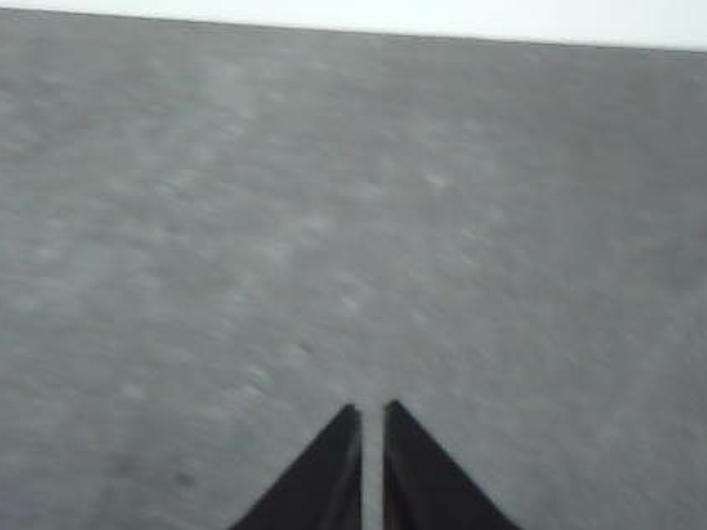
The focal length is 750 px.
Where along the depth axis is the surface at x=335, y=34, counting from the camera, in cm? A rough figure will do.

71 cm

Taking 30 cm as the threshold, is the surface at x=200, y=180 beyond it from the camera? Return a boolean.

true

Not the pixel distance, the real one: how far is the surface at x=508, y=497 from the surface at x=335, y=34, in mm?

528 mm

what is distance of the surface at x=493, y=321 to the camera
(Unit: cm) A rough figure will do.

36 cm

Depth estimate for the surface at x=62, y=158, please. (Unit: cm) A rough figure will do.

50 cm

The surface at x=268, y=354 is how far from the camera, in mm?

342 mm

